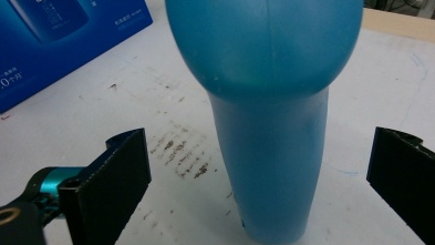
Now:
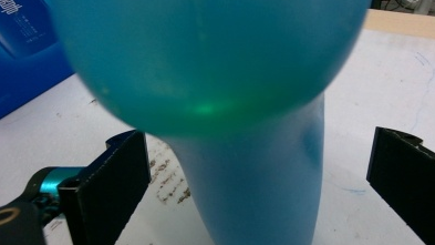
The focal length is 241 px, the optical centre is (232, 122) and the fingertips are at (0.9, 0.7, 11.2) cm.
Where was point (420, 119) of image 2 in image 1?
[409, 114]
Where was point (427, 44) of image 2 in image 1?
[423, 47]
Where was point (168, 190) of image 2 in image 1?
[186, 166]
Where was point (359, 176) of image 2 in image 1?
[353, 161]
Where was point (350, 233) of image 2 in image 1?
[342, 207]
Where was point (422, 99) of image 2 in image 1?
[413, 96]
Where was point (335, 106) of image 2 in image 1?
[336, 100]
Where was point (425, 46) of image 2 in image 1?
[421, 48]
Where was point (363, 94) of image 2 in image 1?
[361, 90]
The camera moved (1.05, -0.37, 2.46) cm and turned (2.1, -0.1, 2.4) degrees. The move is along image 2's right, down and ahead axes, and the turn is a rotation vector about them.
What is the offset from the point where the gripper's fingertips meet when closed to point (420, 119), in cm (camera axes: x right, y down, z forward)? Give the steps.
In image 1: (409, 114)
Lens distortion: small, but there's too little parallax to triangulate reliably
Estimated depth ≈ 18.4 cm
Right of the camera ≈ 14.5 cm
Down from the camera ≈ -0.3 cm
From the fingertips = (right, down, depth) - fingertips = (14.5, -0.3, 18.4) - (0.9, 0.7, 11.2) = (13.6, -1.0, 7.2) cm
Would closing now pinch that exact spot? no
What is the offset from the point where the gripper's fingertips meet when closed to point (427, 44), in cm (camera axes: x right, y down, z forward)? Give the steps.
In image 1: (423, 47)
Lens distortion: small
Corrected for the turn = (423, 47) rotated by (-2.1, 0.1, -2.4) degrees = (418, 49)
Parallax in x = 418 - 427 = -9 px, too small to triangulate
Estimated depth ≈ 23.8 cm
Right of the camera ≈ 19.5 cm
Down from the camera ≈ -7.7 cm
From the fingertips = (right, down, depth) - fingertips = (19.5, -7.7, 23.8) - (0.9, 0.7, 11.2) = (18.6, -8.4, 12.6) cm
Would closing now pinch that exact spot? no
